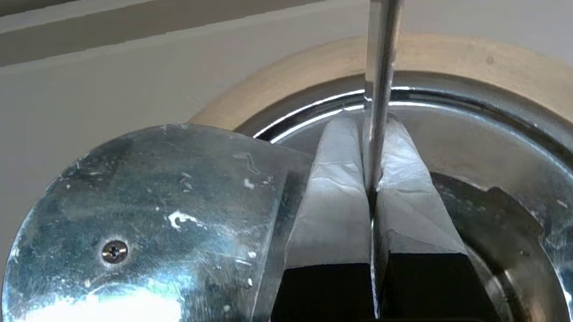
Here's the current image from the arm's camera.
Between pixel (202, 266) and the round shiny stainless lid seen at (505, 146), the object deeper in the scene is the round shiny stainless lid seen at (505, 146).
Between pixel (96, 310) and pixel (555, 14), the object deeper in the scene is pixel (555, 14).
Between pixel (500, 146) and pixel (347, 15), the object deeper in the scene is pixel (347, 15).
